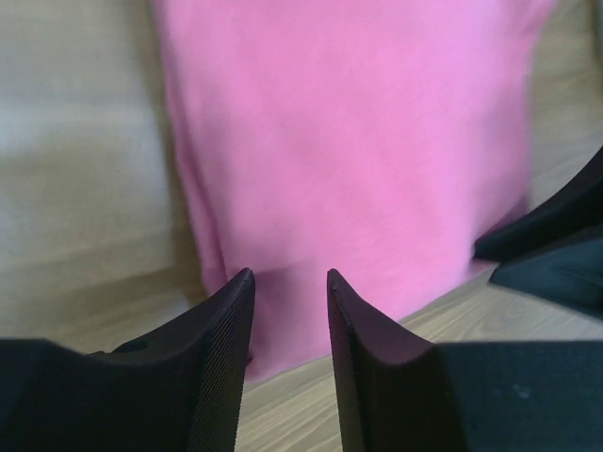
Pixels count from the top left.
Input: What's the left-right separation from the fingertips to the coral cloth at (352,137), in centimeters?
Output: Right: 3.3 cm
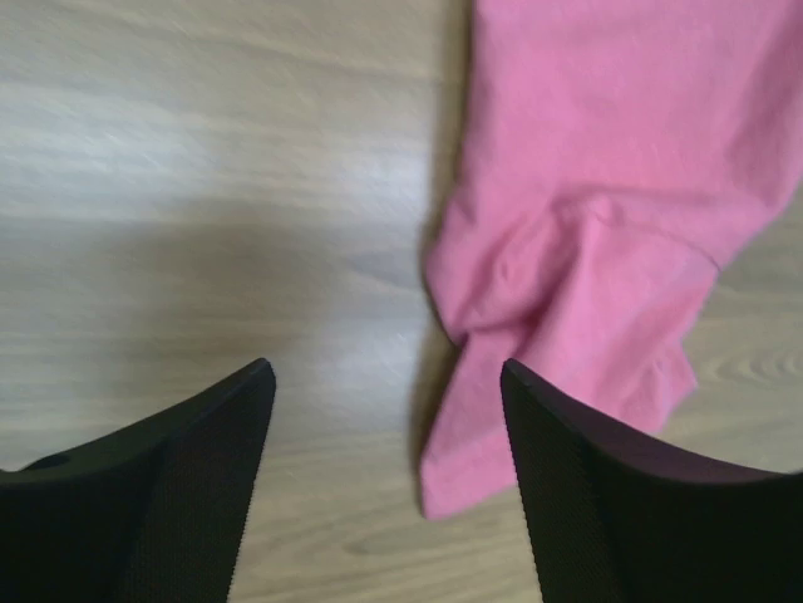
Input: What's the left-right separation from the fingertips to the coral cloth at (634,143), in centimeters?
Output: Right: 12.0 cm
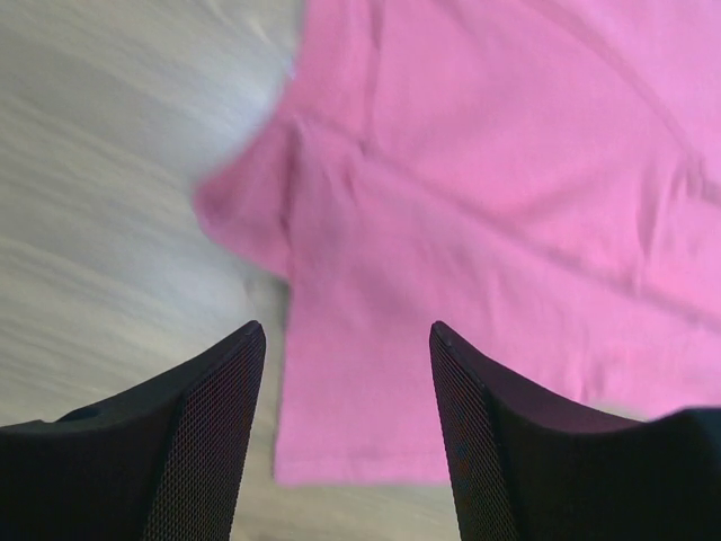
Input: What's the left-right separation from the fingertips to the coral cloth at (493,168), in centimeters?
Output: Right: 8.1 cm
